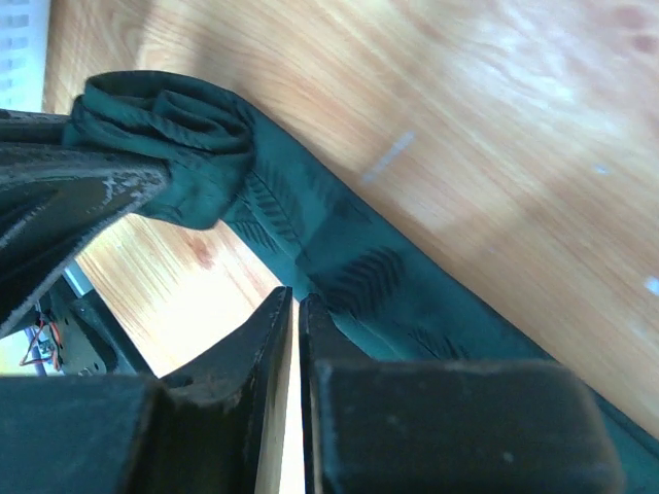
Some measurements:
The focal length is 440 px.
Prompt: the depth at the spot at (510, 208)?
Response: 0.112 m.

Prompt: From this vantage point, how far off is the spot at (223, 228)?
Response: 0.182 m.

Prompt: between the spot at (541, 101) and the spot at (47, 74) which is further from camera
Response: The spot at (47, 74).

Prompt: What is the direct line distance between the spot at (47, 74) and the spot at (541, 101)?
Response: 0.245 m.

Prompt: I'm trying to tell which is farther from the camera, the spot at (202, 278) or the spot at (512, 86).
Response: The spot at (202, 278).

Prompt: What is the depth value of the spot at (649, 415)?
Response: 0.108 m.

